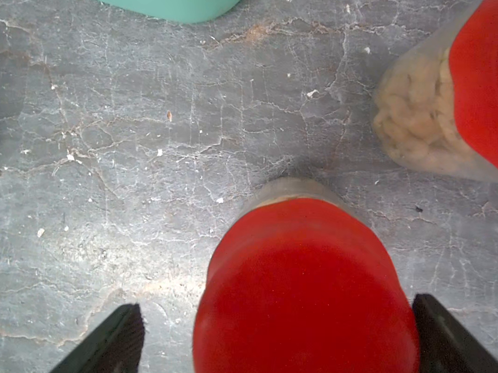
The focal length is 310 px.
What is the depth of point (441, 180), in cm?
21.6
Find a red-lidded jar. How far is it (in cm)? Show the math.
Pixel: (306, 343)
Opposite edges: (198, 308), (410, 308)
Apparent size = 410 - 198 = 212 px
Real size ≈ 5.6 cm
Distance = focal length × real size / apparent size = 310 × 5.6 / 212 = 8.2 cm
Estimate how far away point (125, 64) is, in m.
0.222
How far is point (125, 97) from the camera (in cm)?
22.2
